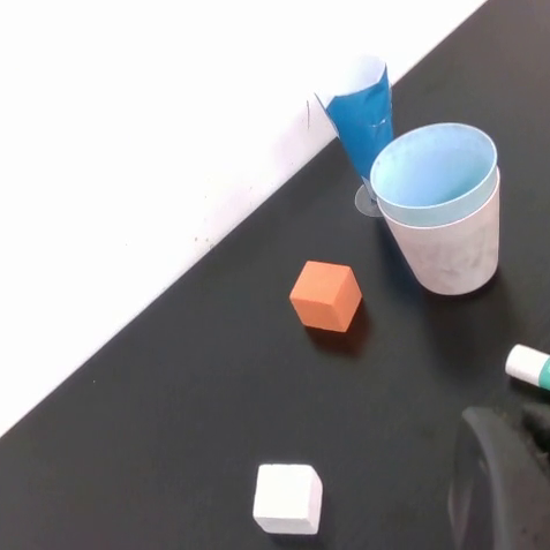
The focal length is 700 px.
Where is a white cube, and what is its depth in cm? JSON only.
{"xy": [288, 497], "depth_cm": 43.2}
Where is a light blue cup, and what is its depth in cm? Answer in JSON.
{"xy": [434, 175], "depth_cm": 49.0}
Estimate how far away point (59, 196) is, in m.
0.539
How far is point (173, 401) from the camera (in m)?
0.552
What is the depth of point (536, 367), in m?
0.436
